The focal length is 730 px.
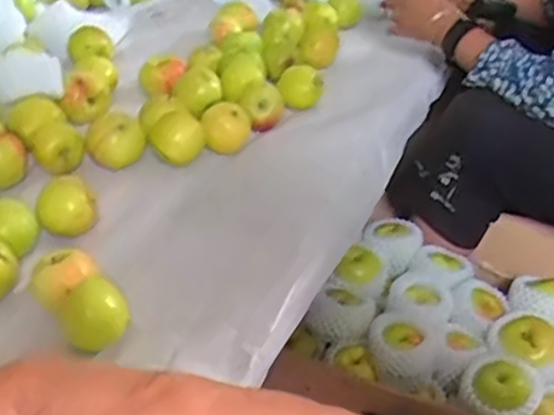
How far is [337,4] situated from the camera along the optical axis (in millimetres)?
1267

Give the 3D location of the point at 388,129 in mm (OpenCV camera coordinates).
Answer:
(145, -101, 947)

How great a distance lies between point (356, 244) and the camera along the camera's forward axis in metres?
0.956

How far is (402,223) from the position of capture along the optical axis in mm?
986

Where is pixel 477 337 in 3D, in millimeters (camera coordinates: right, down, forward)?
(239, 155, 867)

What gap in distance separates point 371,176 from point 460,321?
221 millimetres

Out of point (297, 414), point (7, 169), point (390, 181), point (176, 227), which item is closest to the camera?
point (297, 414)

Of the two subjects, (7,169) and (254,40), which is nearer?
(7,169)

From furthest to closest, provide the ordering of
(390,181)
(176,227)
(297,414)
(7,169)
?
1. (390,181)
2. (176,227)
3. (7,169)
4. (297,414)

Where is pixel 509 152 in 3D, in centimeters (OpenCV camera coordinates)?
(30.0, -7.1, 93.5)

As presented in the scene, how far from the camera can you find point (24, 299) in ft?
2.288

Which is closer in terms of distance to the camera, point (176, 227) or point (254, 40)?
point (176, 227)

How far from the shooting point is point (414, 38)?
3.487 feet

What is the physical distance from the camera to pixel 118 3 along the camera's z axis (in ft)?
4.344

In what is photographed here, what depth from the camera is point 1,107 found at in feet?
2.907

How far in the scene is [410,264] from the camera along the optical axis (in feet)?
3.029

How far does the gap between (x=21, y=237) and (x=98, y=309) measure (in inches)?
5.90

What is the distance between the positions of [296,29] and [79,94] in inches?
15.08

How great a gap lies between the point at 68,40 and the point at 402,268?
23.20 inches

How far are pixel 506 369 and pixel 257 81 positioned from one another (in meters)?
0.464

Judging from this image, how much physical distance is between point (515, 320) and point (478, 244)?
246 millimetres

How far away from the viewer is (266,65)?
103.9 cm
